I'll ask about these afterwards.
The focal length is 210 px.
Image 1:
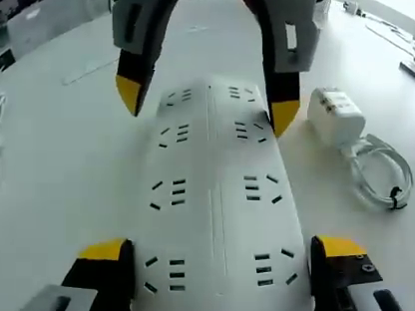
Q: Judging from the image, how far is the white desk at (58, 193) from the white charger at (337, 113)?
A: about 9.4 inches
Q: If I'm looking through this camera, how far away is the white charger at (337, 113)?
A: about 5.5 inches
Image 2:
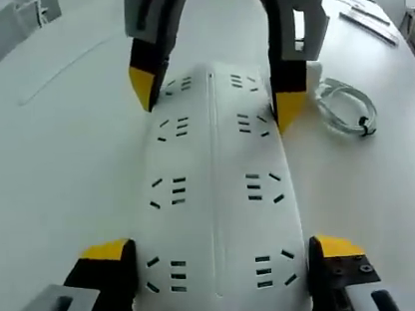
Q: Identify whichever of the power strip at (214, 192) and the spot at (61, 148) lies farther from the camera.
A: the spot at (61, 148)
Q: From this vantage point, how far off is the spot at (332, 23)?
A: about 12.8 inches
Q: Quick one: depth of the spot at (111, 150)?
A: about 6.5 inches
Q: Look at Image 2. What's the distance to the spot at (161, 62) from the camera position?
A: about 5.0 inches
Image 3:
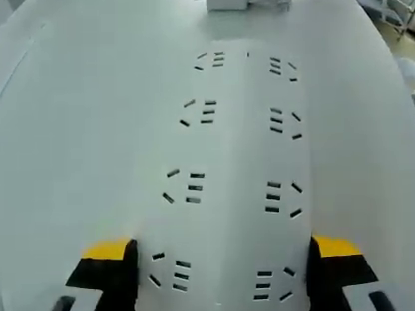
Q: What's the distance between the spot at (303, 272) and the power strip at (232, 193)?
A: about 2.3 inches
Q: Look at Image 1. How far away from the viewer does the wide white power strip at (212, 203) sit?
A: about 4.1 inches
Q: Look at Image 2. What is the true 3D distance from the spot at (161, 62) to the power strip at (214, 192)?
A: about 3.5 inches
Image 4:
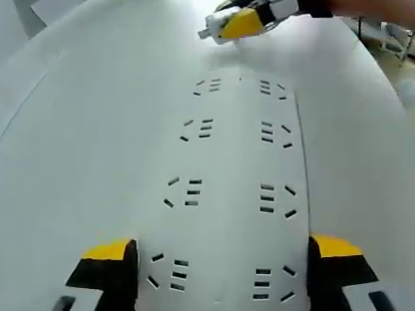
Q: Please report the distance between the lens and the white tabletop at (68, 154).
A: about 7.1 inches
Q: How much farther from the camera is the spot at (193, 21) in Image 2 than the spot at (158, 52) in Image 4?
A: 1.9 inches
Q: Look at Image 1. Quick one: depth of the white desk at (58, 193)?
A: about 5.8 inches
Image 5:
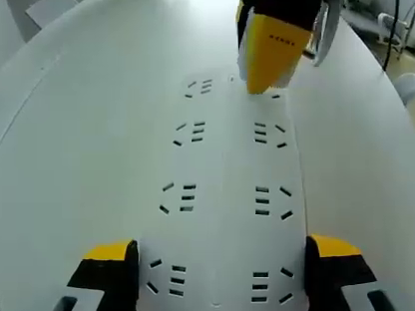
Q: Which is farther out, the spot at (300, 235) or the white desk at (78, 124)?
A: the white desk at (78, 124)
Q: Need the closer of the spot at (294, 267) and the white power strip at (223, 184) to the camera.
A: the spot at (294, 267)
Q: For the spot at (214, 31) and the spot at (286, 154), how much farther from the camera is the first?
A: about 5.5 inches
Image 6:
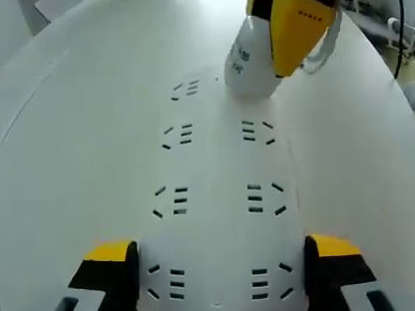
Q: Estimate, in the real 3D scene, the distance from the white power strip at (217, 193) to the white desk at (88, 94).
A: about 8.8 inches
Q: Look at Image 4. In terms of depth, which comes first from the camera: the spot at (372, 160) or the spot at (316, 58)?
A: the spot at (372, 160)
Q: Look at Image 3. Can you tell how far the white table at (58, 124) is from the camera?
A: about 6.6 inches
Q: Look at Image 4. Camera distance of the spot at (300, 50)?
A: about 9.4 inches
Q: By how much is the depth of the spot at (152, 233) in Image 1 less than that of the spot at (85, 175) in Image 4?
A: 2.4 inches
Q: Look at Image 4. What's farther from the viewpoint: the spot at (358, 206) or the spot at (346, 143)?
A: the spot at (346, 143)
